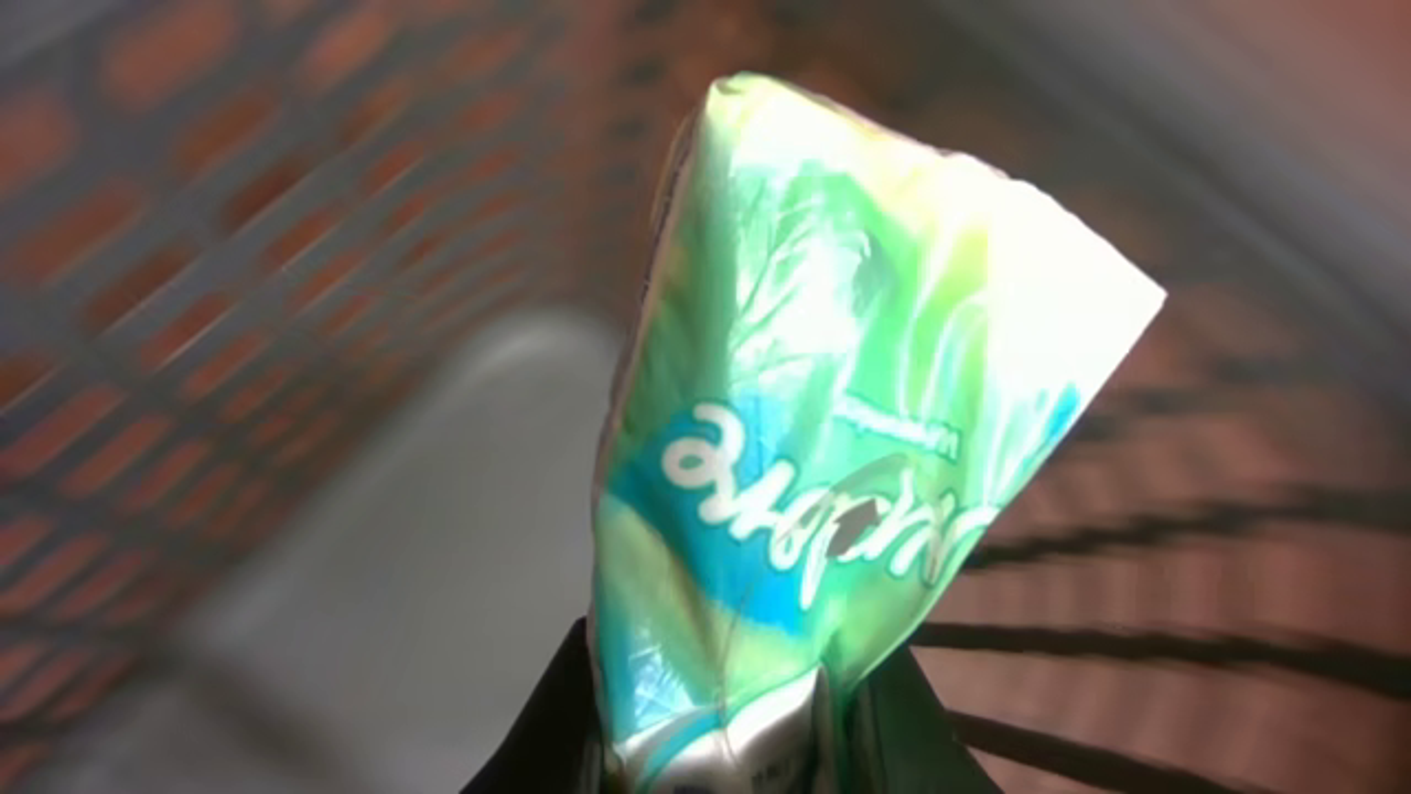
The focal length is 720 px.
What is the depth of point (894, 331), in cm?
6.7
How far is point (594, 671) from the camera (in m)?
0.068
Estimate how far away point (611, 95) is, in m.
0.226
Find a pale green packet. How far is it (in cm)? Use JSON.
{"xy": [894, 316], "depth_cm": 6.7}
